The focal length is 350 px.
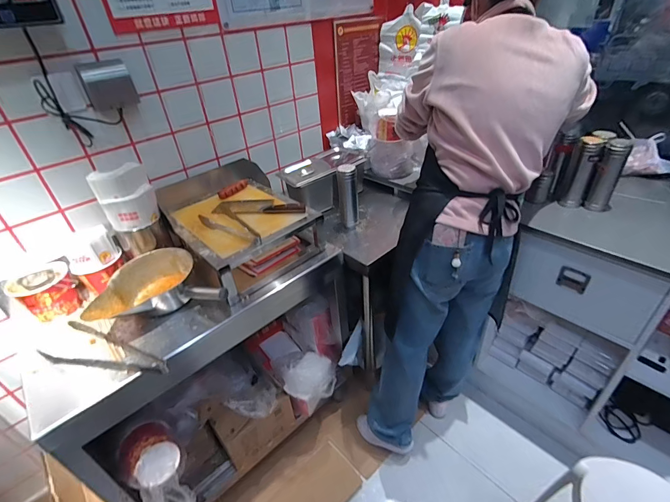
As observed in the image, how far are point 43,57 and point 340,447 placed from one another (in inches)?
57.61

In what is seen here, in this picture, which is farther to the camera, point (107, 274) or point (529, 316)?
point (529, 316)

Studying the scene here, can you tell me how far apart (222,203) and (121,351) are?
0.496 meters

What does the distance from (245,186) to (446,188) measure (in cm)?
65.6

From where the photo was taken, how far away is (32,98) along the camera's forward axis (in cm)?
83.5

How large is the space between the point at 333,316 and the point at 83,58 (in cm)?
99.5

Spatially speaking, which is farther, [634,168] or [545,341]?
[545,341]

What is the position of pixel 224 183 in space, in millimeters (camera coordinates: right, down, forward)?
(-373, -227, 1175)

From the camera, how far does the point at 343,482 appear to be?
124.5cm

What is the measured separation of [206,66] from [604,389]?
162.3 cm

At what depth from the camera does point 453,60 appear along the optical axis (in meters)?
0.784

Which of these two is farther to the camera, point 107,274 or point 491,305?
point 491,305

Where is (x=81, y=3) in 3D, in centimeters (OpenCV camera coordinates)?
(-58.7, -57.3, 80.8)

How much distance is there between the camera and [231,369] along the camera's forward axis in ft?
3.658

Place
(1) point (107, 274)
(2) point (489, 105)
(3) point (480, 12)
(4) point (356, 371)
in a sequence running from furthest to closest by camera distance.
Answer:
(4) point (356, 371)
(1) point (107, 274)
(3) point (480, 12)
(2) point (489, 105)

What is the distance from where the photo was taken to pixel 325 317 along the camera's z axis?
1.229 m

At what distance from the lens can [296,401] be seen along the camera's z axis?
46.48 inches

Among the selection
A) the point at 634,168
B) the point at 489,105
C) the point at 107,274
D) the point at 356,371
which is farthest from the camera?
the point at 356,371

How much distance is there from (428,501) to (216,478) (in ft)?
2.369

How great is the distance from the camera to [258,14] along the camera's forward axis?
1087 millimetres

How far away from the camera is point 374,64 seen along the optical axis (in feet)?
4.790

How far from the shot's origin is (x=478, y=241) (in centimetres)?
87.1

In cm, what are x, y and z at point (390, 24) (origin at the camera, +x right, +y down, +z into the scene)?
(22.0, -90.5, 139.3)
